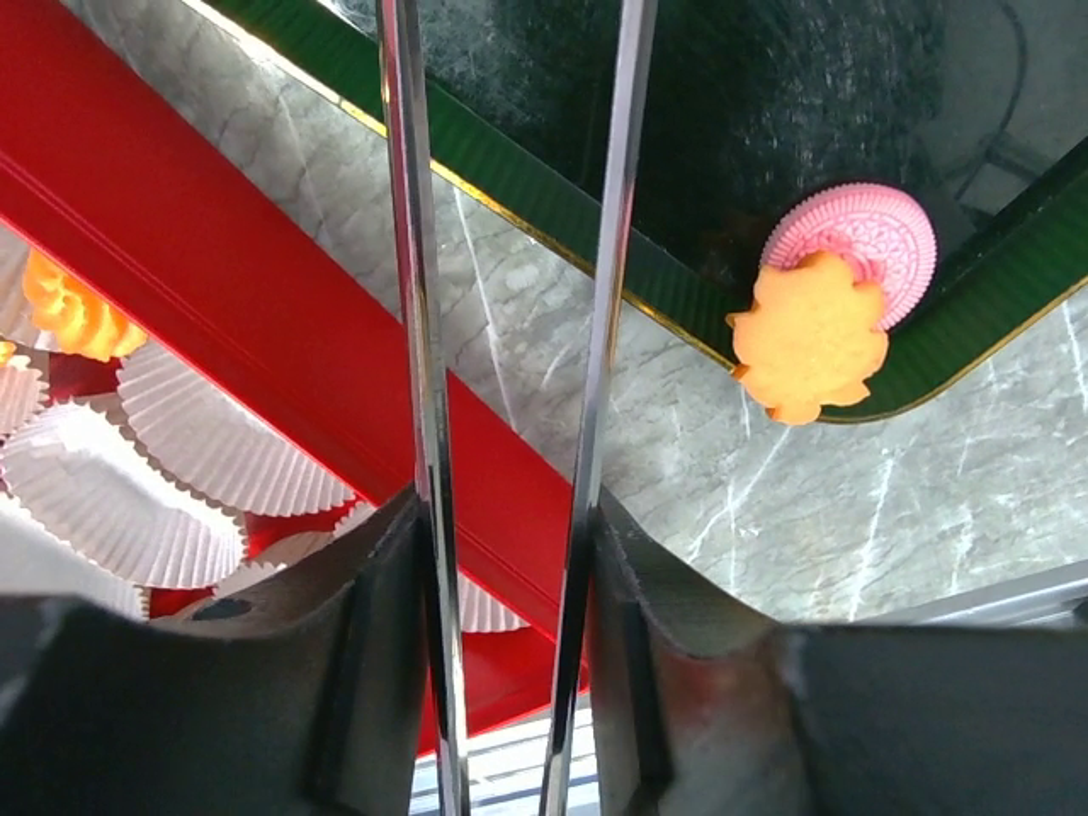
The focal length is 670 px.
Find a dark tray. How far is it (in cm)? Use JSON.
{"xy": [949, 101], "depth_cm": 15.5}
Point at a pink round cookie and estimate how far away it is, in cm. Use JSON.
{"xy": [871, 225], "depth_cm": 16.5}
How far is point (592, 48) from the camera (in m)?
0.15
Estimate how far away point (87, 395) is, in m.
0.20
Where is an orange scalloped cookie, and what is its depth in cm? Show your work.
Pixel: (810, 344)
Opposite edges: (790, 270), (828, 403)
Span in the image = √((828 - 790)² + (403 - 270)²) = 138 px
Physical span ≈ 3.6 cm
Distance = focal length · physical span / span in the image = 670 · 3.6 / 138 = 17.5 cm
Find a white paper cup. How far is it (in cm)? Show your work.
Pixel: (221, 449)
Opposite edges: (120, 373), (304, 513)
Span in the image = √((304 - 120)² + (513 - 373)²) = 231 px
Physical span ≈ 6.6 cm
Distance = focal length · physical span / span in the image = 670 · 6.6 / 231 = 19.1 cm
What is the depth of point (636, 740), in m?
0.07
